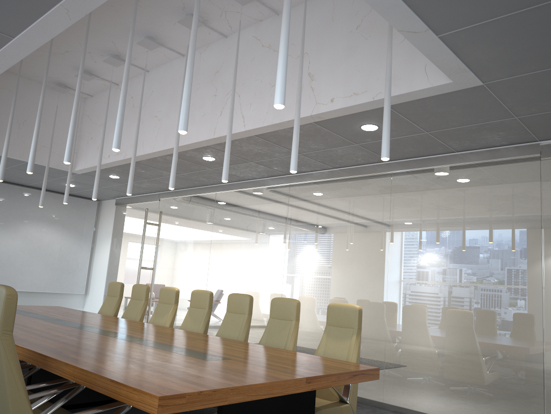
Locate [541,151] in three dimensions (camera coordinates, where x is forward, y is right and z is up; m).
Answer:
(5.79, 3.22, 0.67)

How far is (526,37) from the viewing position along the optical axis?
141 inches

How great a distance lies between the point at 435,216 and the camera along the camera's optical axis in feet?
21.5

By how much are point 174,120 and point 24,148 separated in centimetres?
338

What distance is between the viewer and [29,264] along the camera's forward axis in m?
11.6

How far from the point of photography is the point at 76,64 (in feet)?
26.7

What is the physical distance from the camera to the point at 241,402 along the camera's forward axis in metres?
3.23

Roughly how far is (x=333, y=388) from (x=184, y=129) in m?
2.77

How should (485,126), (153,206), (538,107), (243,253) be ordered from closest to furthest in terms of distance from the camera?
(538,107) → (485,126) → (243,253) → (153,206)

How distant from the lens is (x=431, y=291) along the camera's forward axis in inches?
251

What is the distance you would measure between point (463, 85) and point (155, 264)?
8149mm

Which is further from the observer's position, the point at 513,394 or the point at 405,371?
the point at 405,371

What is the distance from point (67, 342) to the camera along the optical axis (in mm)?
4221

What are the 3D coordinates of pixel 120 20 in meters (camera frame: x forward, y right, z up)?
(6.61, -2.14, 2.58)

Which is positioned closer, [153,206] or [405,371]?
[405,371]

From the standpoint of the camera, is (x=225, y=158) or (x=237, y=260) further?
(x=237, y=260)

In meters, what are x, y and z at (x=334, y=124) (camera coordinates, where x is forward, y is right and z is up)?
(5.76, 0.71, 0.99)

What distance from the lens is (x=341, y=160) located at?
727 cm

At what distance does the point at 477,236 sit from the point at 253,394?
4.18 metres

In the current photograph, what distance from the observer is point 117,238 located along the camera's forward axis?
1214cm

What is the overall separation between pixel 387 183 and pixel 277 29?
2.72 meters

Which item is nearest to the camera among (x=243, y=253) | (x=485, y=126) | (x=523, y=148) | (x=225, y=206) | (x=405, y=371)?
(x=485, y=126)

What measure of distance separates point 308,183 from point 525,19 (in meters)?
5.04
